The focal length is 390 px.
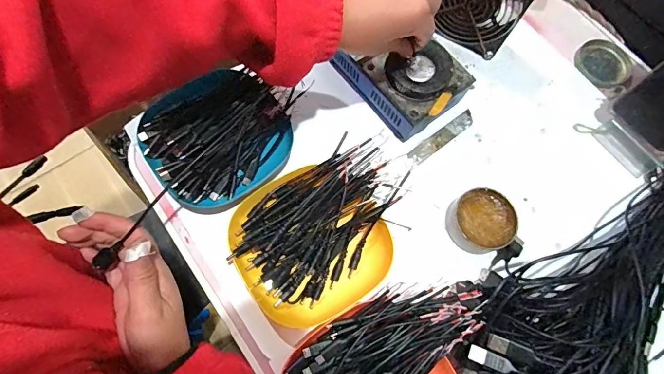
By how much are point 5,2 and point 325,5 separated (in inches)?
7.74

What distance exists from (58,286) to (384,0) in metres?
0.320

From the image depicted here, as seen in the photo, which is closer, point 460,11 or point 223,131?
point 223,131

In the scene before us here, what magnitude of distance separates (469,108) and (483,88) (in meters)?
0.036

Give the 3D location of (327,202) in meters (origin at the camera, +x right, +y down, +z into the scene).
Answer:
(-0.004, 0.015, 0.374)

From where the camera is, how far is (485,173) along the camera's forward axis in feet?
1.408

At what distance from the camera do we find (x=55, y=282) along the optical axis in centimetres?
26.6

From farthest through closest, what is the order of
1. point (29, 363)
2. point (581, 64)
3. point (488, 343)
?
point (581, 64), point (488, 343), point (29, 363)

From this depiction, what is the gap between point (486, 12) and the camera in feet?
1.430

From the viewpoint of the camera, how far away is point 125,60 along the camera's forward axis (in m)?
0.282

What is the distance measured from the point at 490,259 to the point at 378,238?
0.120 metres

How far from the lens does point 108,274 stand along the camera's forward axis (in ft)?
1.149

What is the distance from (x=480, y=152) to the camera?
438mm

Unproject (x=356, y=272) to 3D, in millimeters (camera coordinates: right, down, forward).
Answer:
(24, 85, 380)

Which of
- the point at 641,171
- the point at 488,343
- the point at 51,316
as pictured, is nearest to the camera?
the point at 51,316

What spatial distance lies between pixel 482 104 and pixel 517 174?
0.093 m

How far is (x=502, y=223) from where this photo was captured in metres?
0.395

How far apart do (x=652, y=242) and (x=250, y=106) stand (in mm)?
417

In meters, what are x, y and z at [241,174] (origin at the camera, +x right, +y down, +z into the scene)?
(-0.093, -0.013, 0.399)

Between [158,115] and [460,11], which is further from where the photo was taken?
[460,11]

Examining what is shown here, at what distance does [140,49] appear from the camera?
276 millimetres

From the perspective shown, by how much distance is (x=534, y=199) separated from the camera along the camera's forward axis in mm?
422

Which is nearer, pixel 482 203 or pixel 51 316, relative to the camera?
pixel 51 316
